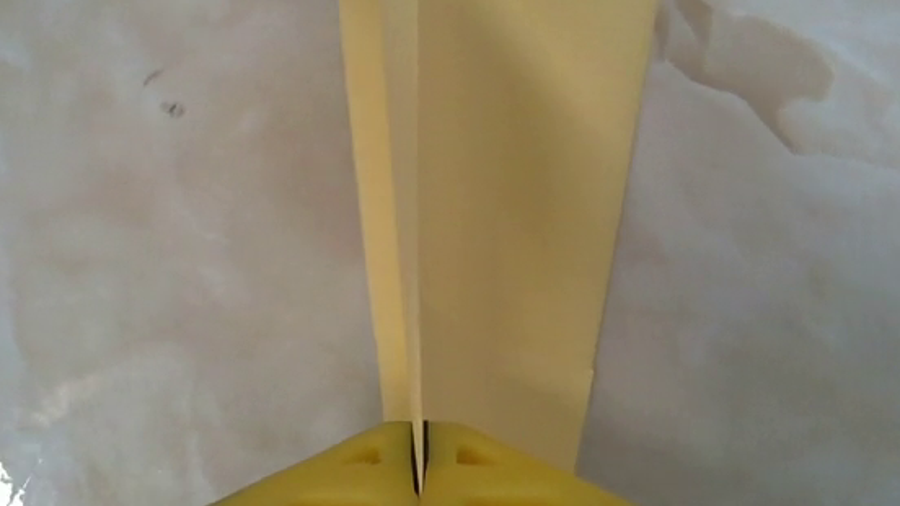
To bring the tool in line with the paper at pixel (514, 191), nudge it right.
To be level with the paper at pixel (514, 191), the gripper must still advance 0.053 m.
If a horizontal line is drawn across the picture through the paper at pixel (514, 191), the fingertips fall below it.
